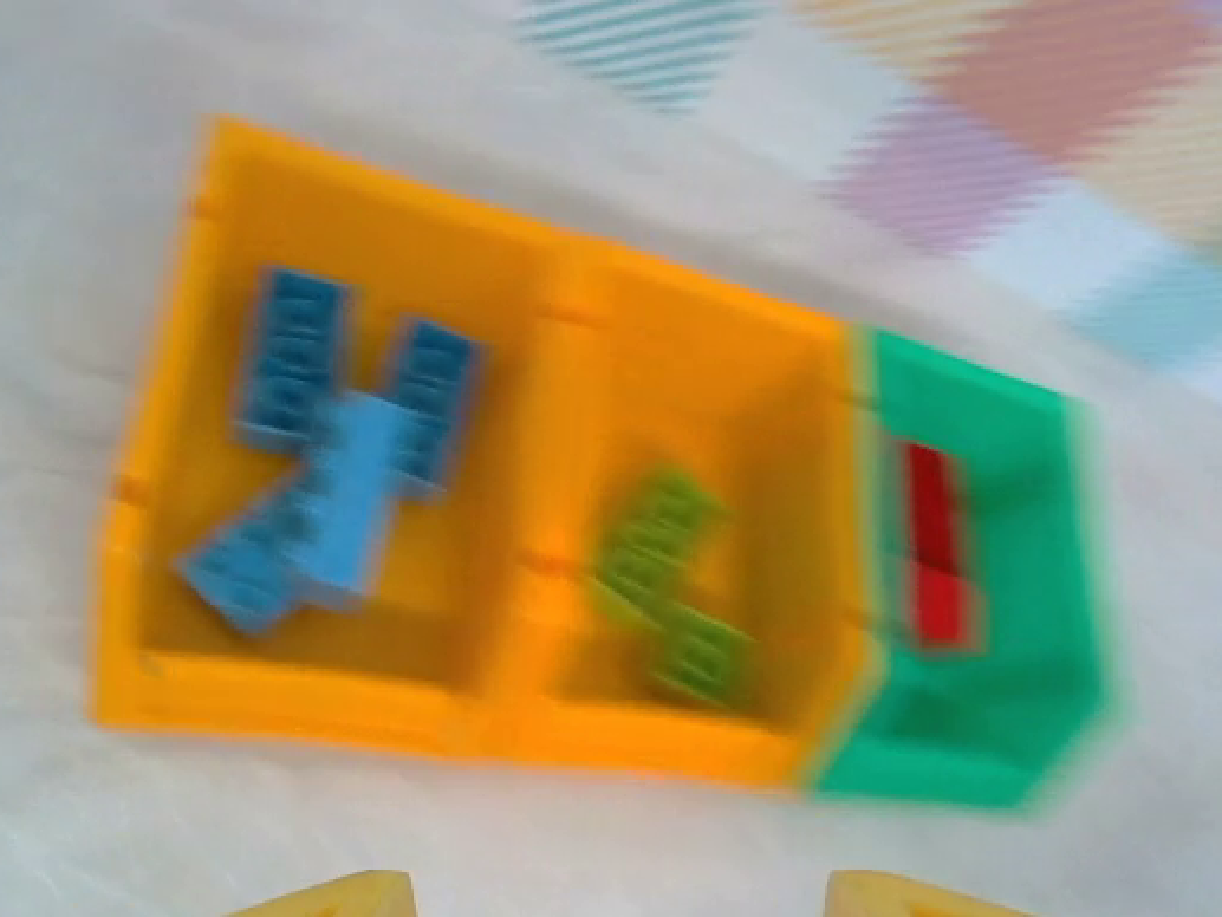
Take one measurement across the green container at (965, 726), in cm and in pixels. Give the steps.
Real span ≈ 18.1 cm
Edges: (956, 801), (996, 375)
Apparent span = √((996 − 956)² + (801 − 375)²) = 428 px
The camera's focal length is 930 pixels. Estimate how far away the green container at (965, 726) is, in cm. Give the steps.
Depth = focal length × real span / apparent span = 930 × 18.1 / 428 = 39.3 cm
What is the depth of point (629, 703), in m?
0.36
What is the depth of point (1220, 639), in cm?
53.8
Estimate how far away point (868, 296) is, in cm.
48.9
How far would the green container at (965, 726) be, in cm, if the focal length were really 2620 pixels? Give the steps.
Depth = focal length × real span / apparent span = 2620 × 18.1 / 428 = 110.8 cm
